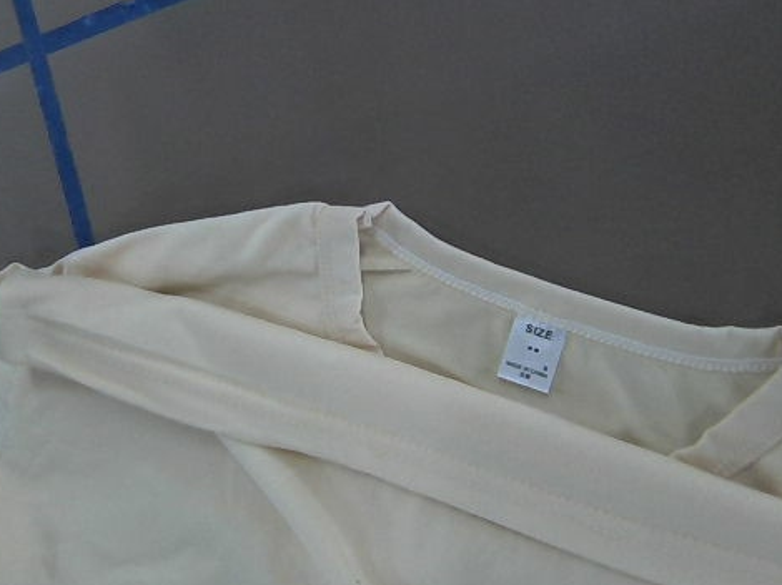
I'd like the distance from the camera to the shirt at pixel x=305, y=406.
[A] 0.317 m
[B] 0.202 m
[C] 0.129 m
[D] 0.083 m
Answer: [A]
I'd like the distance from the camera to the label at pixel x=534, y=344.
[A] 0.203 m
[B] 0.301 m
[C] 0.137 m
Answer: [B]
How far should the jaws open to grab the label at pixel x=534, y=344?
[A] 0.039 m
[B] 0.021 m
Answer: [B]
